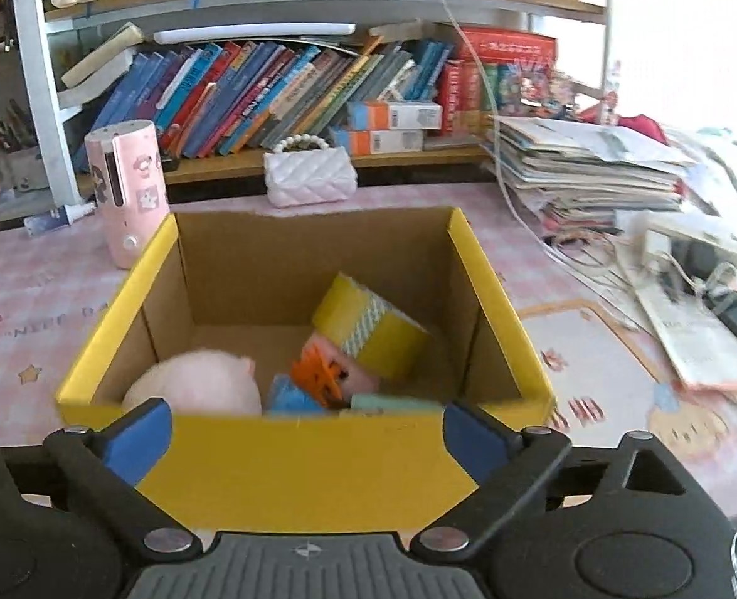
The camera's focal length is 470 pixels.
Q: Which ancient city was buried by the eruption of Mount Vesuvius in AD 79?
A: Pompeii
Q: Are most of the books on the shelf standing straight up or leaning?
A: Most of them are leaning to one side.
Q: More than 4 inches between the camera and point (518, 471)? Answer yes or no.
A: No.
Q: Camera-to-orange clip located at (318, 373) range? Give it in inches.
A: Approximately 12.9 inches.
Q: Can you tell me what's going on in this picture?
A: A black gripper faces a yellow-edged cardboard box holding a few small items on a cluttered desk, with a shelf of books and a stack of papers behind it.
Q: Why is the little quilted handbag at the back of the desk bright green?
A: It isn't green; the quilted handbag is white or very pale pink.
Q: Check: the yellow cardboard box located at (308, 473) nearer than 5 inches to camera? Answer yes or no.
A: No.
